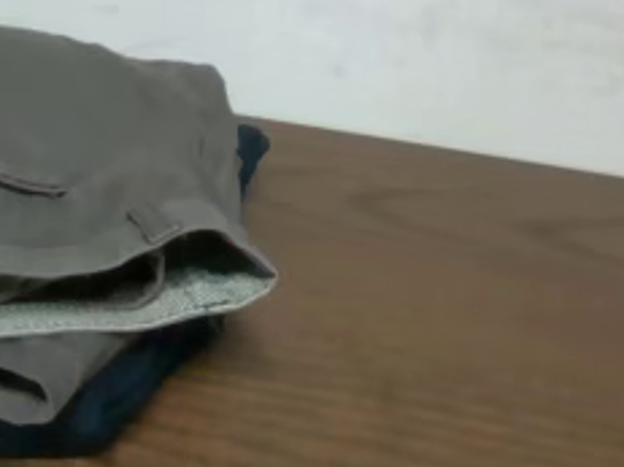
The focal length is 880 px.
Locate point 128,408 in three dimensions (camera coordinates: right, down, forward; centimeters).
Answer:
(-6.7, 6.5, 32.4)

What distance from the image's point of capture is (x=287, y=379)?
0.38 meters

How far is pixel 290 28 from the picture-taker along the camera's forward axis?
0.58 m

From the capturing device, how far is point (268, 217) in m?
0.50

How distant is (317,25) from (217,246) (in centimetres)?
30.3

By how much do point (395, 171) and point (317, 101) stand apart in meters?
0.08

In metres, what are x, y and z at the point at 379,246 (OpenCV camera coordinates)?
(0.038, 0.008, 0.491)

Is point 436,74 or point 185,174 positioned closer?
point 185,174

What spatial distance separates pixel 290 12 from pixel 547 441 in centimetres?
32.8

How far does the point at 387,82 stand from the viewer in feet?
1.96

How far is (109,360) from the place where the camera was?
30.6 centimetres

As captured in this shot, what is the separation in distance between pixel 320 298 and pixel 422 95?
221 mm

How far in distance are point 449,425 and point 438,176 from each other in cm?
24.1

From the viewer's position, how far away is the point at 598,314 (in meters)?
0.47

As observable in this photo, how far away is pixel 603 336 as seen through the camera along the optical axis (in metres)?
0.45

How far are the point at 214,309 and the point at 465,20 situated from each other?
340 mm

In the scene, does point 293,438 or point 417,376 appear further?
point 417,376

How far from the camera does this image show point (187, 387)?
366 millimetres

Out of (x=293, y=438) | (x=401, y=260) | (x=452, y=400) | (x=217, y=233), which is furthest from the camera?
(x=401, y=260)

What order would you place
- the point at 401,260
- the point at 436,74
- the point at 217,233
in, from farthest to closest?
the point at 436,74, the point at 401,260, the point at 217,233

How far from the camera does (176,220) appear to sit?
0.984ft

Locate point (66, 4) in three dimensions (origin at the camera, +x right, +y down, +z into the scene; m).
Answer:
(-0.157, -0.147, 0.572)
